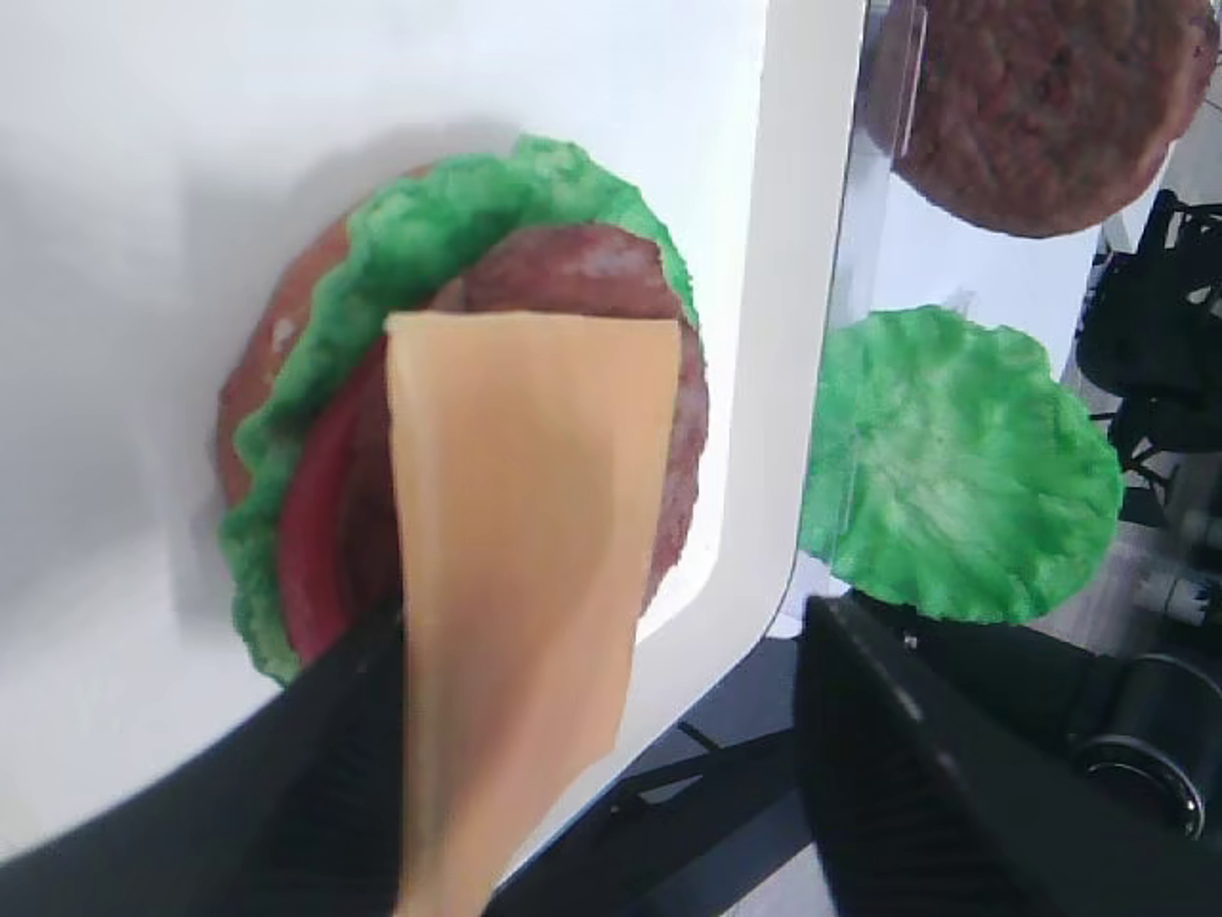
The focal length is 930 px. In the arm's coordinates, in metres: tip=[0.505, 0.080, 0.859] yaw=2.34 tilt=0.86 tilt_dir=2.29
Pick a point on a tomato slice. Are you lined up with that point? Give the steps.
Tomato slice: at (316, 593)
Spot straight below the gripper: (270, 456)
Offset right in the image ≈ -0.016 m (as if seen from straight overhead; perspective puts the point's pixel right of the landing spot)
Offset up in the image ≈ -0.005 m
Image right, in the arm's axes = (cos(yaw), sin(yaw)) = (cos(2.34), sin(2.34)) = (-0.696, 0.718)
Image up, in the arm's axes = (-sin(yaw), cos(yaw)) = (-0.718, -0.696)
Move = offset right * image right + offset up * image up = -0.016 * (-0.696, 0.718) + (-0.005) * (-0.718, -0.696) = (0.015, -0.008) m
Goal = tip + move = (0.505, 0.080) + (0.015, -0.008) = (0.520, 0.072) m
Length of the move = sqrt(0.015^2 + (-0.008)^2) = 0.017 m
Lined up (within 0.02 m)? 0.017 < 0.02, so yes
